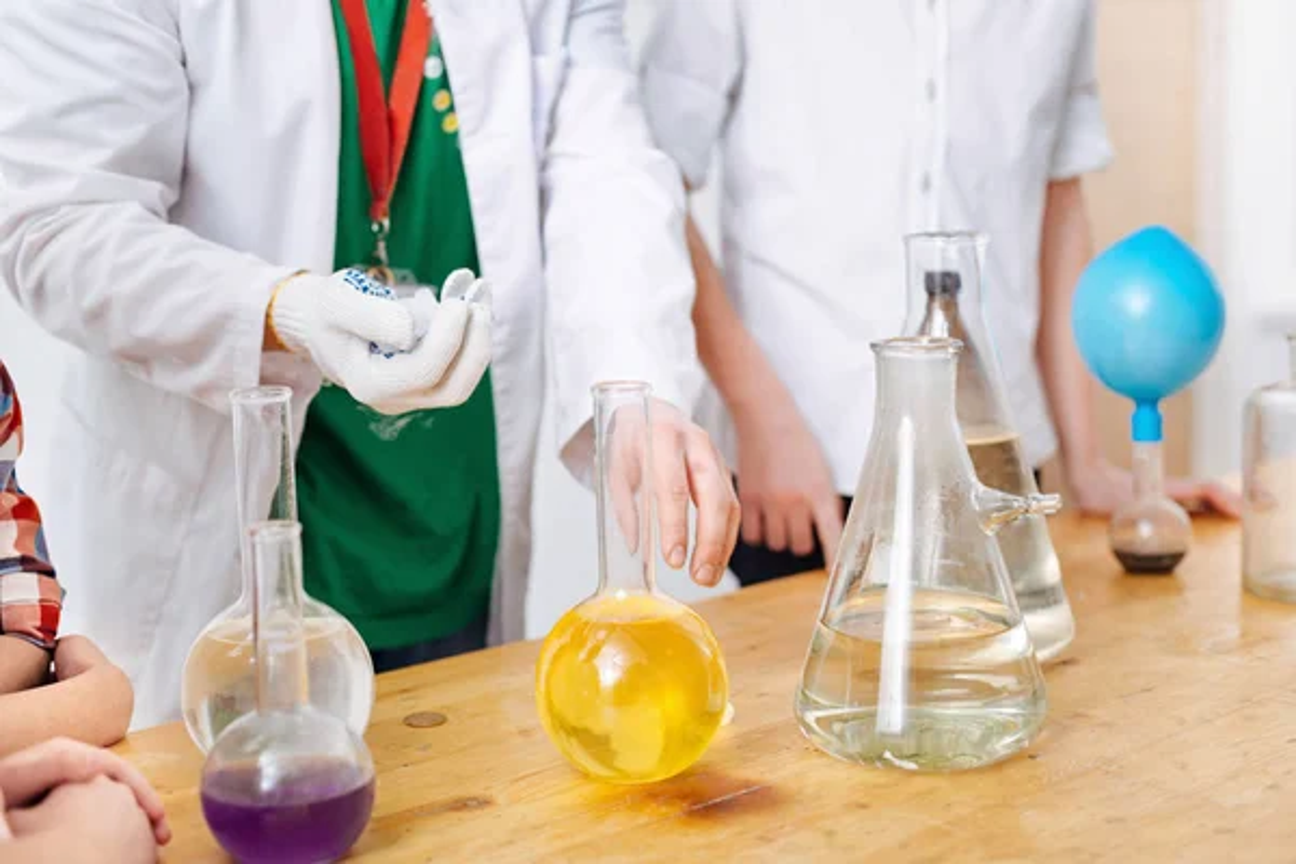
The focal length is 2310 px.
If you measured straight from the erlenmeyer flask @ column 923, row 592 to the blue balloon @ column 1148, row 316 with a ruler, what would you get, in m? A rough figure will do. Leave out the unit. 0.5
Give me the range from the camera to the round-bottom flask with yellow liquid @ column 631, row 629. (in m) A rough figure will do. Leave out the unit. 1.2
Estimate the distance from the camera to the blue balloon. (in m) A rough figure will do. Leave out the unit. 1.6
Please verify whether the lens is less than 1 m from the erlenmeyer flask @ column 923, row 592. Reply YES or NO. NO
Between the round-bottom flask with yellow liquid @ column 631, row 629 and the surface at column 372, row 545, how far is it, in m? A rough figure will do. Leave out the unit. 0.6
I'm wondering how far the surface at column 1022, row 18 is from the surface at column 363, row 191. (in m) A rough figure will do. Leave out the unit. 0.6
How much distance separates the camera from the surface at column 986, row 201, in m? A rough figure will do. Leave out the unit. 1.9
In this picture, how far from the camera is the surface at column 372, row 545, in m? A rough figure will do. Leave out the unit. 1.8
